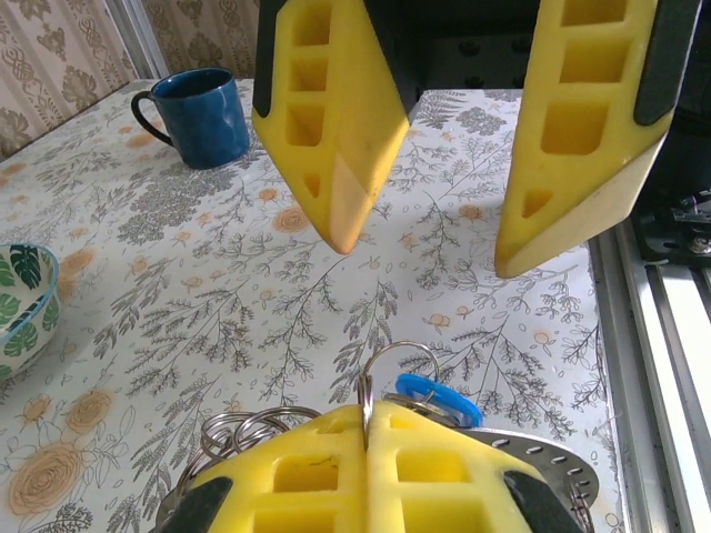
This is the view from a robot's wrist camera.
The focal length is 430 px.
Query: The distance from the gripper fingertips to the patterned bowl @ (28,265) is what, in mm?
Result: 349 mm
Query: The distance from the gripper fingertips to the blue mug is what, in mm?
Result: 429 mm
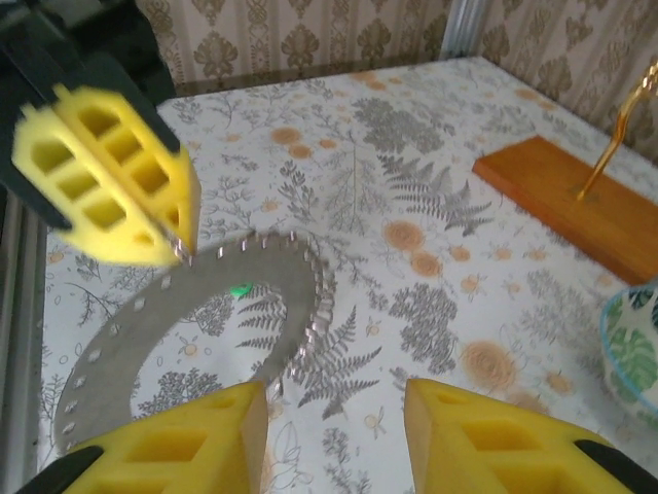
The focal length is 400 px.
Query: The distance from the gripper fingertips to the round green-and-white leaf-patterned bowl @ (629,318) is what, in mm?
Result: 316 mm
